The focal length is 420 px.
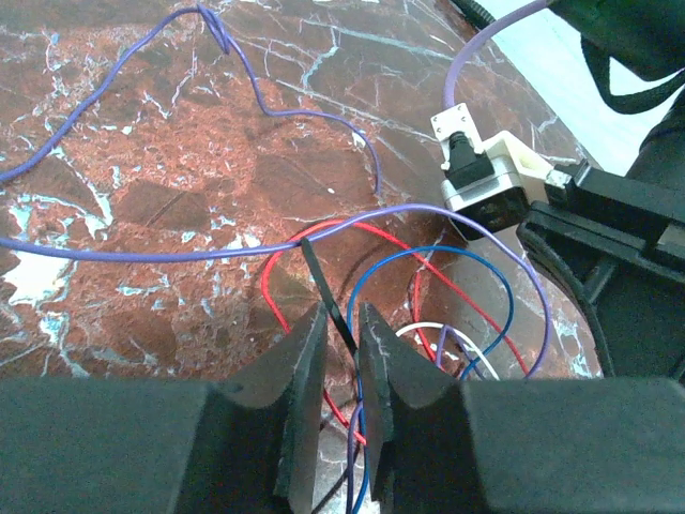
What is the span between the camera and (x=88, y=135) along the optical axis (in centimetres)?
14.8

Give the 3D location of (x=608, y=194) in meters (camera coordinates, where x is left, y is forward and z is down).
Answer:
(-0.102, 0.159, -0.025)

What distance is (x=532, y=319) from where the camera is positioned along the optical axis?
251 mm

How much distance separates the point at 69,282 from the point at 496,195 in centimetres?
18.3

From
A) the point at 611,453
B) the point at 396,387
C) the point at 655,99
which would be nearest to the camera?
the point at 611,453

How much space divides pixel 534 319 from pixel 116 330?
0.23m

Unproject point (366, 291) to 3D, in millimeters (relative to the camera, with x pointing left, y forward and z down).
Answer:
(-10, 187, 15)

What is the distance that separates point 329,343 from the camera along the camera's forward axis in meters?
0.16

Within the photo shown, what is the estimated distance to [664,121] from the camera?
18.3 centimetres

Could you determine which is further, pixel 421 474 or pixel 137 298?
pixel 137 298

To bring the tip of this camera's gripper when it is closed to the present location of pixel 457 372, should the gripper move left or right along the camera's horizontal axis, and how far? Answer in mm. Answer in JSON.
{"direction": "right", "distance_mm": 59}

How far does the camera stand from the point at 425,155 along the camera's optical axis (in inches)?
10.68

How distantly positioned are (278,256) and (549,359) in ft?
0.57

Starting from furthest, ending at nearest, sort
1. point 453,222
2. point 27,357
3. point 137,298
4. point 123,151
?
point 453,222
point 123,151
point 137,298
point 27,357

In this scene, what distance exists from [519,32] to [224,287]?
504 millimetres

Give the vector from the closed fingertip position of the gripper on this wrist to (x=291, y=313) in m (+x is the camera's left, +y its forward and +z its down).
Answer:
(0.014, 0.010, 0.003)

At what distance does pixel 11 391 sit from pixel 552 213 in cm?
19.3

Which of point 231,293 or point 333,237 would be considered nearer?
point 231,293

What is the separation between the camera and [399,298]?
0.645ft

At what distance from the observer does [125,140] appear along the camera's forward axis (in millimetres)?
155

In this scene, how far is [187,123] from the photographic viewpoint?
0.17 metres

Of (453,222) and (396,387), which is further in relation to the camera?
(453,222)

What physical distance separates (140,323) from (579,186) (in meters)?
0.17

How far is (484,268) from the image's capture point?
248mm

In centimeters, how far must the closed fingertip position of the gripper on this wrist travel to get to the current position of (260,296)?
2.6

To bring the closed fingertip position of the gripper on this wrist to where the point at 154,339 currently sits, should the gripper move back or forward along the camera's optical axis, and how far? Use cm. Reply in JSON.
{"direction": "back", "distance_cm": 2.1}

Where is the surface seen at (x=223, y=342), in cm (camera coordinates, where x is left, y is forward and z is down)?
(4.0, 14.0, 2.8)
